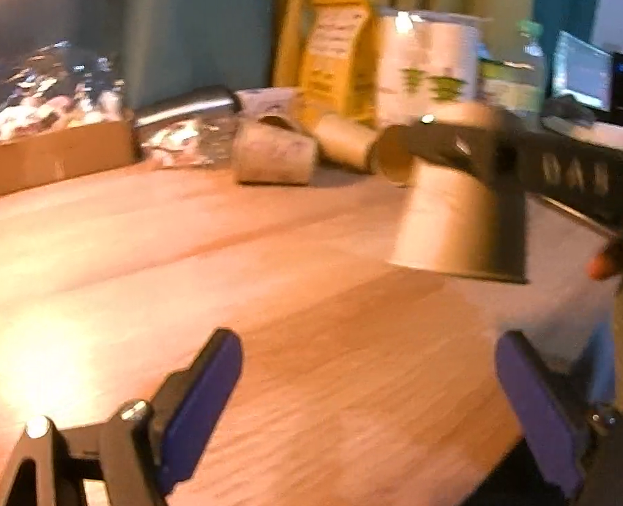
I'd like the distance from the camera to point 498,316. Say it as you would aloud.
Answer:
Two hundred forty-one millimetres.
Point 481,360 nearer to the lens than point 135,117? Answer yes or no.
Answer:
Yes.
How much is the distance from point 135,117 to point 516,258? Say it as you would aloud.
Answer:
Five hundred fourteen millimetres.
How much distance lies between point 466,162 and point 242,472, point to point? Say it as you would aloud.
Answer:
One hundred sixty-six millimetres.
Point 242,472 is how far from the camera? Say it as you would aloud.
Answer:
One hundred forty-four millimetres.
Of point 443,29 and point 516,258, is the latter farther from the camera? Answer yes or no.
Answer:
No.
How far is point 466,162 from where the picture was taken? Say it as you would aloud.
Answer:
One hundred forty-four millimetres.
